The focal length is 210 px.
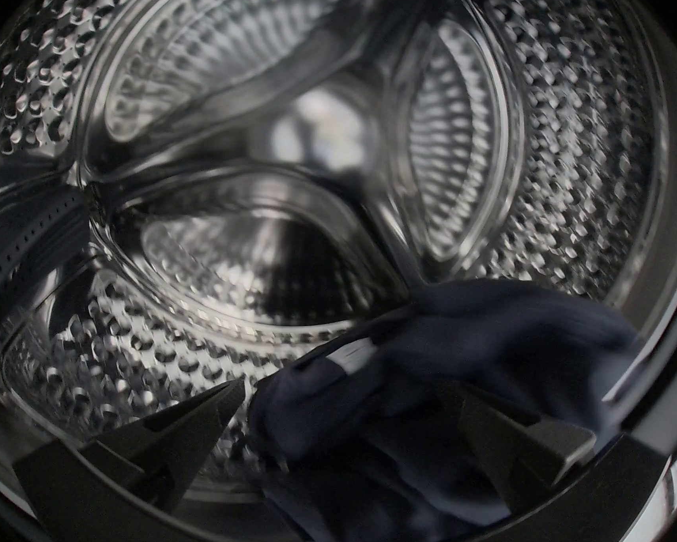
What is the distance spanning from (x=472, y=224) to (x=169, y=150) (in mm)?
351

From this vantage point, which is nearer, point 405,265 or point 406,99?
point 406,99

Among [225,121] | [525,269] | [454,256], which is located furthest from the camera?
[454,256]

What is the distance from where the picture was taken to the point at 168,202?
0.153 m

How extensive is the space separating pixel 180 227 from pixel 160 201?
0.105 feet

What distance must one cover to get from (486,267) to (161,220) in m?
0.386

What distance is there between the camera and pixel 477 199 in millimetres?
233

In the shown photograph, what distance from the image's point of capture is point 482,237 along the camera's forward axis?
0.817 ft

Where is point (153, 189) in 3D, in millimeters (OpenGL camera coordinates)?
(-171, 77, -143)

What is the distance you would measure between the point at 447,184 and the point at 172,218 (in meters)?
0.299

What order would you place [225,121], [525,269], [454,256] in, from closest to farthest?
[225,121] → [525,269] → [454,256]

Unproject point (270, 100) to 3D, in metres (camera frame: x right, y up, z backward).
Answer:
(-0.050, 0.128, -0.123)

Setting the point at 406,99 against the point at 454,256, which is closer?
the point at 406,99

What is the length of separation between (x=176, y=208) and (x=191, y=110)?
0.088m

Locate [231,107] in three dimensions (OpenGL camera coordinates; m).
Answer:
(-0.081, 0.126, -0.122)

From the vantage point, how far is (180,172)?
0.142 m

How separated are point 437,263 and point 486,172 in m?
0.138

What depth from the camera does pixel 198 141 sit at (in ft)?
0.432

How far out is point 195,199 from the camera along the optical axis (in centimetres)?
15.9

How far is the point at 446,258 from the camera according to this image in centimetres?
26.9

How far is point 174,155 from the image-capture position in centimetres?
13.3

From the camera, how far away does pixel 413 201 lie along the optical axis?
0.683 ft
